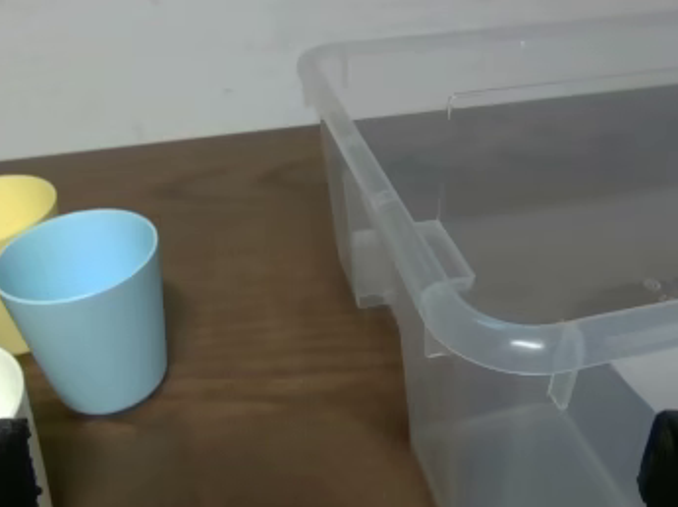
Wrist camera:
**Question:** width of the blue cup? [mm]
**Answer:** 65 mm

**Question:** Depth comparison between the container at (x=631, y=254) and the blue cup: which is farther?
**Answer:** The container

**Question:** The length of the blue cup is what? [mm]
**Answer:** 101 mm

